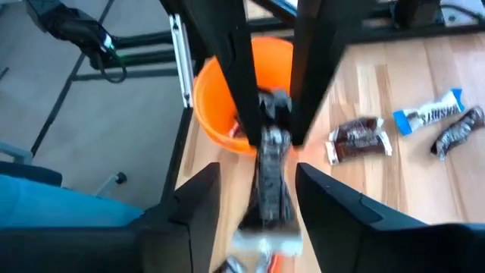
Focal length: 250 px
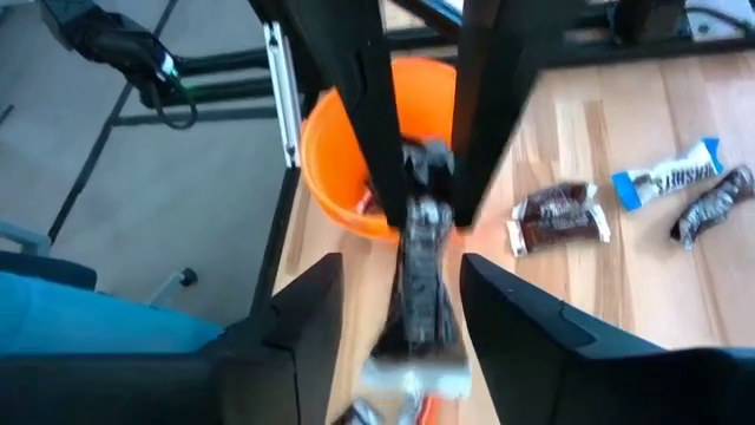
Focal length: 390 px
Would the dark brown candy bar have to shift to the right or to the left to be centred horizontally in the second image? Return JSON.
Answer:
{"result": "left"}
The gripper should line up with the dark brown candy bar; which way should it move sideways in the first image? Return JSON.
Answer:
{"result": "right"}
